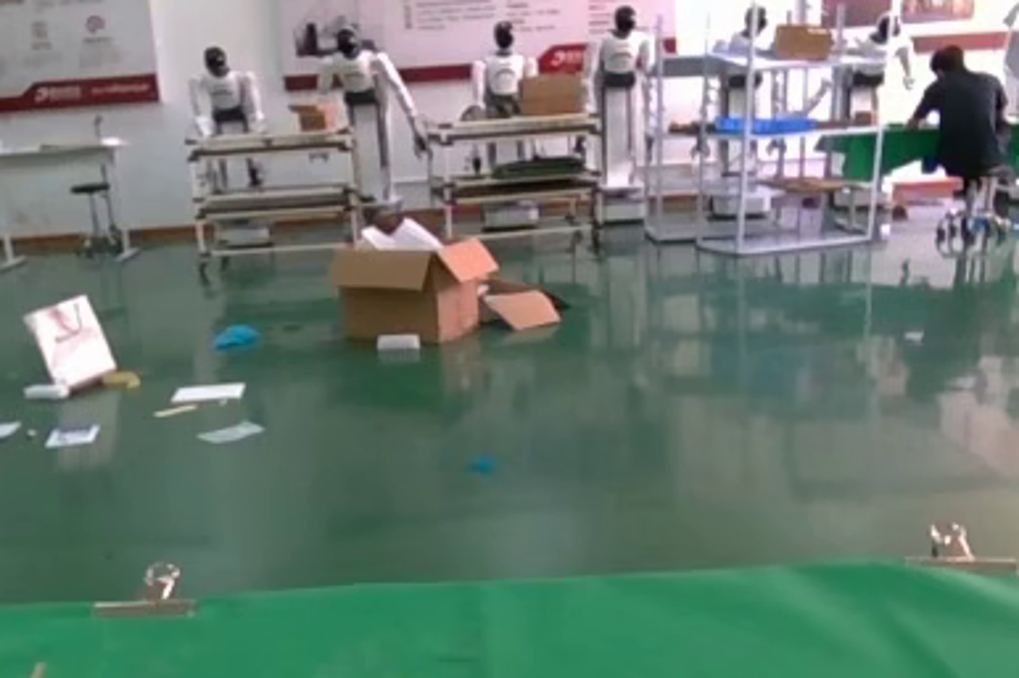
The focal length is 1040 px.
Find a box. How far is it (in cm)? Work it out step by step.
Position in the image: (394, 291)
Endpoints: (342, 298), (477, 290)
Span in the image = sqrt((477 - 342)^2 + (298 - 290)^2) = 135 px
Actual span: about 59.0 cm
Distance from the camera = focal length * actual span / span in the image = 1040 * 59.0 / 135 = 454.5 cm
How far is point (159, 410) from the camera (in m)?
4.040
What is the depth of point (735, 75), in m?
6.414
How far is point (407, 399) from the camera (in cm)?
407.1
